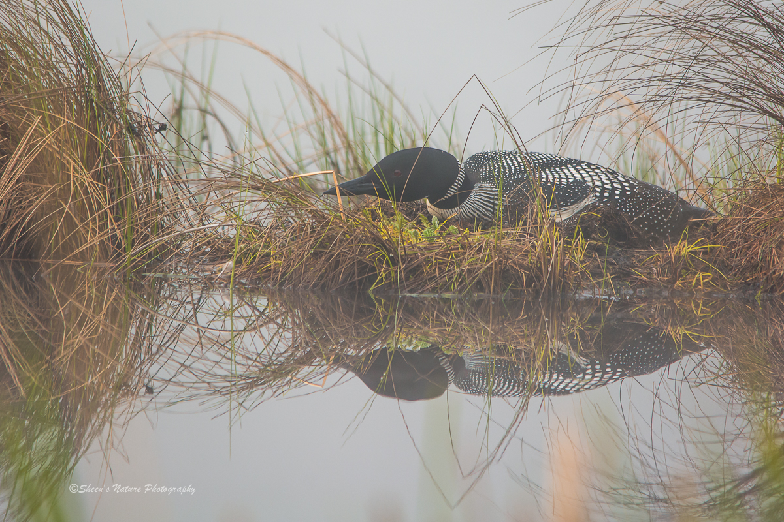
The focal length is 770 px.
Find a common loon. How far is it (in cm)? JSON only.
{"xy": [518, 184], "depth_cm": 140.1}
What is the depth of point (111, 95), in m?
1.287
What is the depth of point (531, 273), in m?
1.146
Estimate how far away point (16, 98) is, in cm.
122.5
